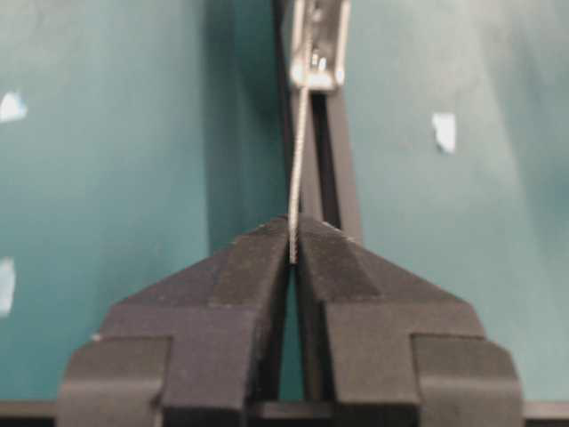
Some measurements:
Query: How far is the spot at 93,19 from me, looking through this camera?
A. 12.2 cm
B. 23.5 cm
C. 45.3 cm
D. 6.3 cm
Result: B
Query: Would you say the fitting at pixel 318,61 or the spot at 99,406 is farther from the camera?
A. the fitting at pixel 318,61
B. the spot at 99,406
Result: A
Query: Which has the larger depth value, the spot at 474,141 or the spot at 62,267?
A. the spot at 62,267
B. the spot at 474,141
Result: B
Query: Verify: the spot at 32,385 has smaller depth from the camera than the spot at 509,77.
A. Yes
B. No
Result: A
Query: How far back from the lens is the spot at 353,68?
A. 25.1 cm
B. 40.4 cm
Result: A
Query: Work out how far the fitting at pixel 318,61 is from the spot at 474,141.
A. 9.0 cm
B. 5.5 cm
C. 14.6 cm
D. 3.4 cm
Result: A
